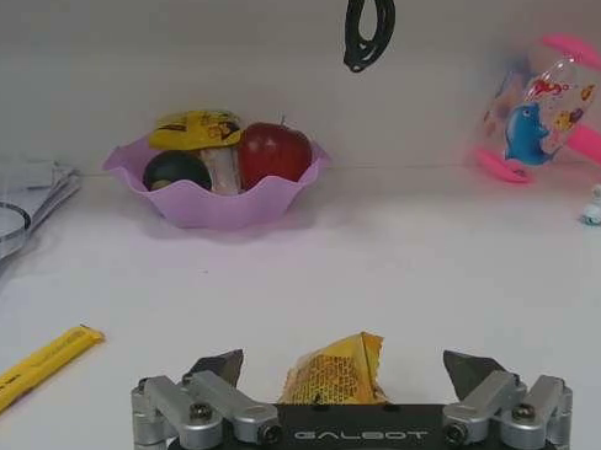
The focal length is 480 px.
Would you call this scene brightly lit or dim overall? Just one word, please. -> Bright
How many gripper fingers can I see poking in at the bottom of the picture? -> There are two gripper fingers.
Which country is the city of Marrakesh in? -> Morocco
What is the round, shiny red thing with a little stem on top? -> It looks like a red apple.
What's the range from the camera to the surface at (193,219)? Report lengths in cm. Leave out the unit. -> 44.3
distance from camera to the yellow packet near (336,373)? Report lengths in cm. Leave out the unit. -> 21.3
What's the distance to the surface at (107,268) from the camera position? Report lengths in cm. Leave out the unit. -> 39.1
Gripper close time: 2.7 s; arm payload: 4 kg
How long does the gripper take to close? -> 2.7 s
